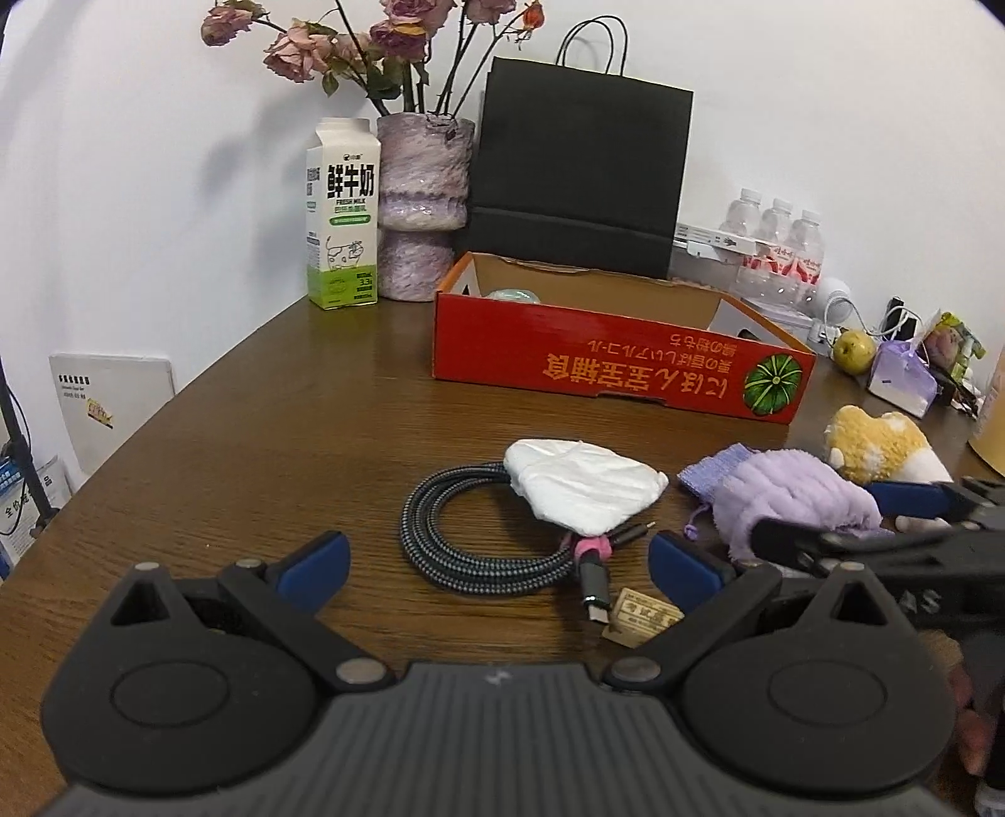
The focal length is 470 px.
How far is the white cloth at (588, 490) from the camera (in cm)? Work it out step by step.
Physical span ≈ 7.0 cm
Edge pixels: (504, 457), (640, 510)
Apparent span = sqrt((640 - 504)^2 + (510 - 457)^2) = 146 px
Distance from the camera = focal length * physical span / apparent span = 470 * 7.0 / 146 = 22.5 cm
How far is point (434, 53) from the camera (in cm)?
52.0
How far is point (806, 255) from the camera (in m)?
0.608
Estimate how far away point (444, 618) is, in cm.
17.8
